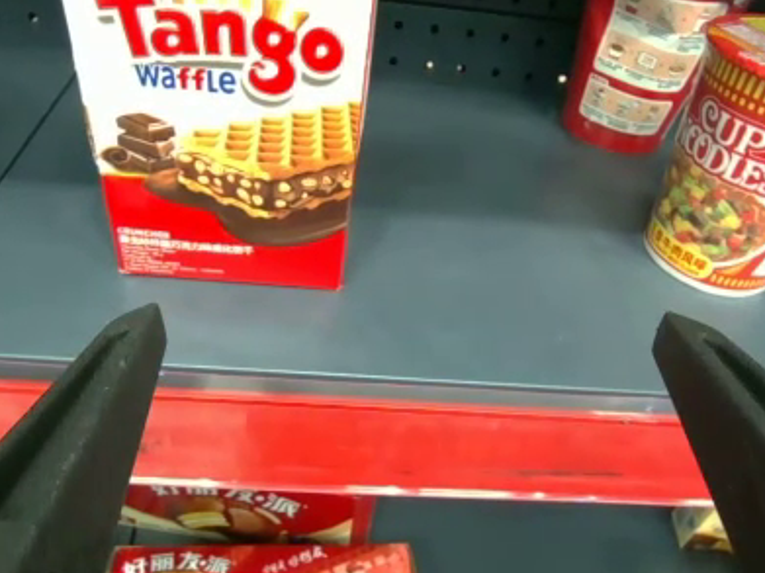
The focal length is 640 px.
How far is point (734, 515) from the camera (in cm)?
9.6
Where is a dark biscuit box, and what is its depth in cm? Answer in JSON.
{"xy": [208, 513], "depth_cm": 59.4}
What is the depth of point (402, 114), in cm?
44.2
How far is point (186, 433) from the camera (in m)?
0.255
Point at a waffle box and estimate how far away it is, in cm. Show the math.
Position in the image: (222, 75)
Edges: (90, 142), (359, 142)
Size in the image = 359 − 90 = 269 px
True size ≈ 10.4 cm
Depth = focal length × true size ÷ size in the image = 640 × 10.4 ÷ 269 = 24.7 cm
